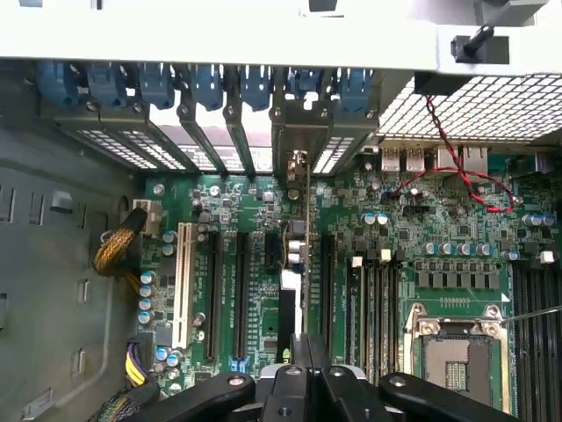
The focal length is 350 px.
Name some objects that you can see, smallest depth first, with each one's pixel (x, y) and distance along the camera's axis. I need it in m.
- blue plastic clip: [55, 80], 0.137 m
- blue plastic clip: [107, 85], 0.137 m
- blue plastic clip: [355, 87], 0.138 m
- blue plastic clip: [206, 87], 0.138 m
- blue plastic clip: [156, 88], 0.138 m
- blue plastic clip: [255, 90], 0.139 m
- blue plastic clip: [301, 81], 0.143 m
- green motherboard: [405, 283], 0.253 m

